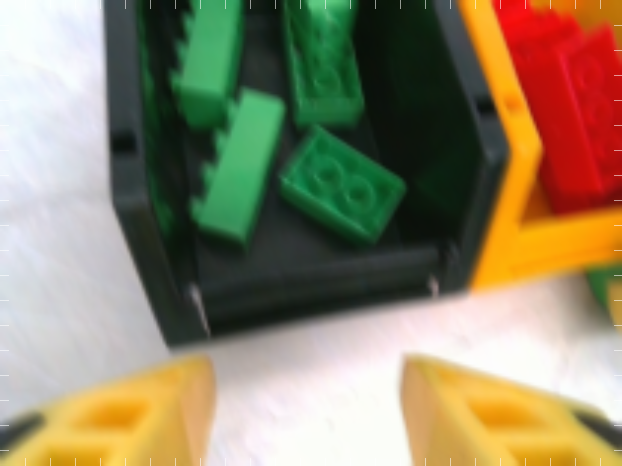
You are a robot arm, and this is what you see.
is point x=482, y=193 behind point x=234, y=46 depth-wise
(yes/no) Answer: No
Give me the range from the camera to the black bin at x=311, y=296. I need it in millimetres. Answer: 142
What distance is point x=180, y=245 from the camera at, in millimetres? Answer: 137
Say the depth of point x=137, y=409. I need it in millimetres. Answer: 69
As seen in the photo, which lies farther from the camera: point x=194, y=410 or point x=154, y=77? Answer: point x=154, y=77
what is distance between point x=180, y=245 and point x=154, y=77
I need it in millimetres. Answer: 60
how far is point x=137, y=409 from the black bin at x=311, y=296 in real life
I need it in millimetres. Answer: 80
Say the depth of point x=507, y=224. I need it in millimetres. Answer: 139
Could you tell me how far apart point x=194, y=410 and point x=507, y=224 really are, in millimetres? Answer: 121
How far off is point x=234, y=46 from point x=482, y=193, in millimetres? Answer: 128
